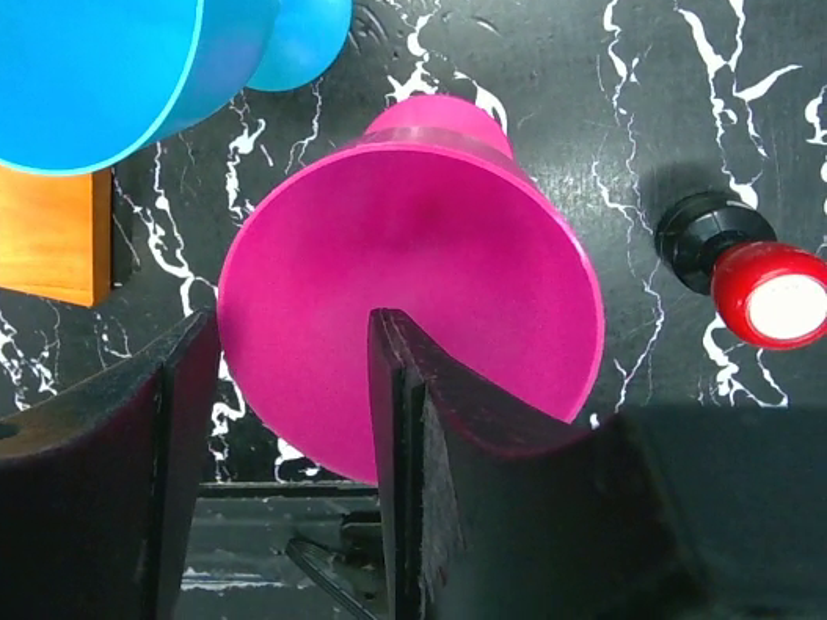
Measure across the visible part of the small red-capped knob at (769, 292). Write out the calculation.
Actual size ≈ 3.6 cm
Edge pixels: (769, 242), (769, 347)
Size in the image = 347 − 242 = 105 px
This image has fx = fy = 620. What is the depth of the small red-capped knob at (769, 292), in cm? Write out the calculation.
Depth = focal length × actual size ÷ size in the image = 620 × 3.6 ÷ 105 = 21.3 cm
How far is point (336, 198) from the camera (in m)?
0.162
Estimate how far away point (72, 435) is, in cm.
7.0
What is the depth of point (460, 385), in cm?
9.2
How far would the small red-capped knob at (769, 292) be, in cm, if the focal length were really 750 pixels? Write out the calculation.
Depth = focal length × actual size ÷ size in the image = 750 × 3.6 ÷ 105 = 25.7 cm
